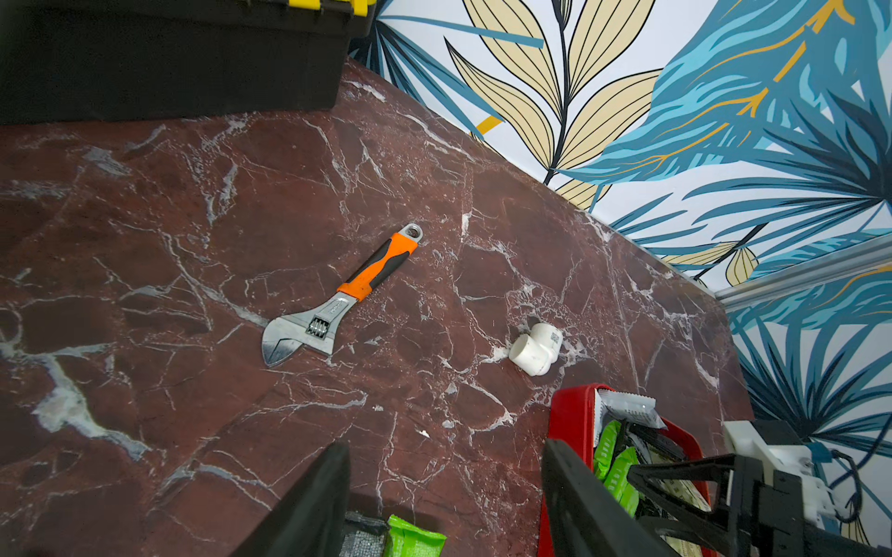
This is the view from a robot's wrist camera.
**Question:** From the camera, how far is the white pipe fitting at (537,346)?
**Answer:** Approx. 35.2 centimeters

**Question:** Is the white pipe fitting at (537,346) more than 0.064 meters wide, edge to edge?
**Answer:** No

